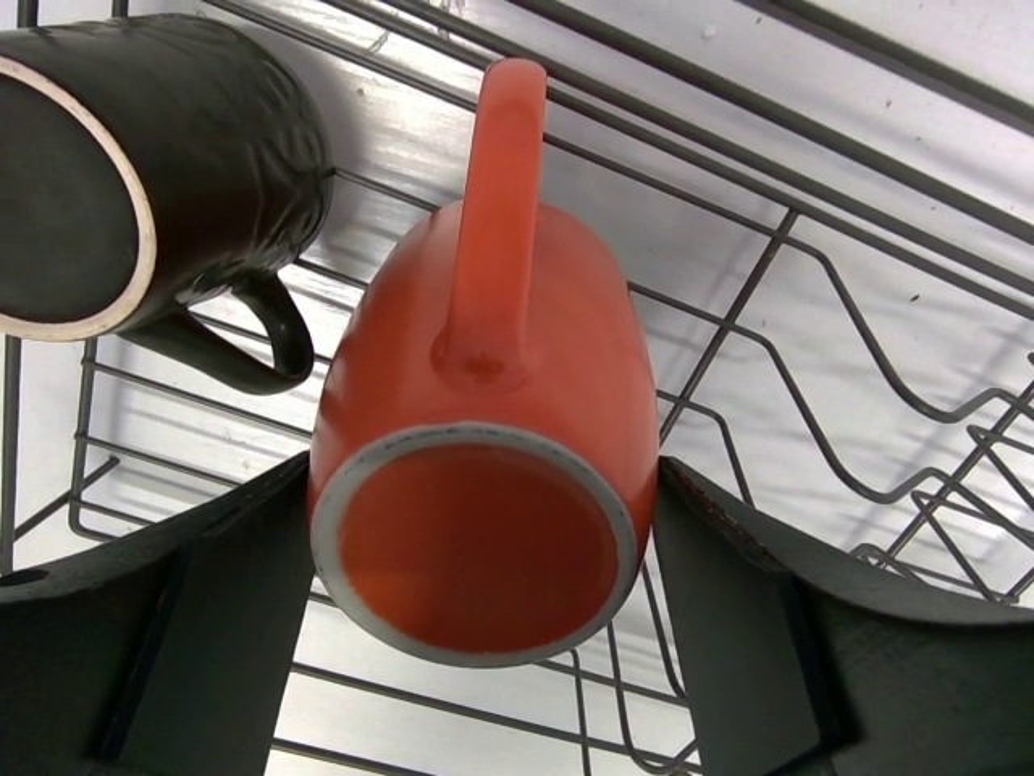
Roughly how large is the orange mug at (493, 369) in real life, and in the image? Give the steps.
Real size ~ 12.1 cm
Endpoints: (464, 664), (524, 61)
Size in the image = sqrt((524 - 464)**2 + (664 - 61)**2) = 606 px
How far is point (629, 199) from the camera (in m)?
0.205
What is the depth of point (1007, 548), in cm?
27.3
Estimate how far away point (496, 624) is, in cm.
12.0
